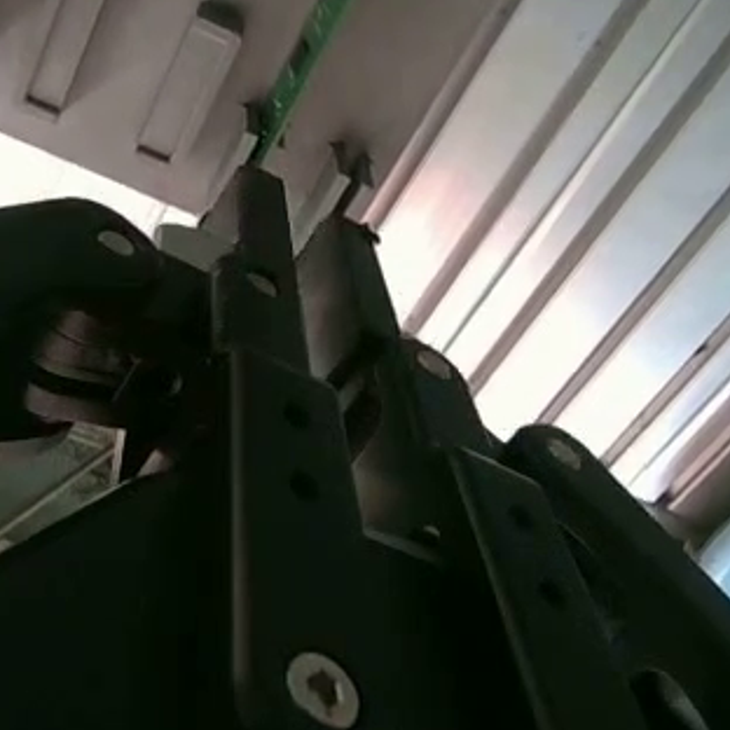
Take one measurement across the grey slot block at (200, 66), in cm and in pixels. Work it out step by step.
Real size ≈ 5.8 cm
Opposite edges: (155, 161), (226, 13)
Apparent size = √((226 − 155)² + (161 − 13)²) = 164 px
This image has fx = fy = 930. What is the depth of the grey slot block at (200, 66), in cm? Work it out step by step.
Distance from the camera = focal length × real size / apparent size = 930 × 5.8 / 164 = 32.9 cm
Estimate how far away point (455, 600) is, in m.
0.09
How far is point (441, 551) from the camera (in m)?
0.10
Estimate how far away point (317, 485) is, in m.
0.09
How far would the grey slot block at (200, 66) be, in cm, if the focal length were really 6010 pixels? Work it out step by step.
Distance from the camera = focal length × real size / apparent size = 6010 × 5.8 / 164 = 212.5 cm
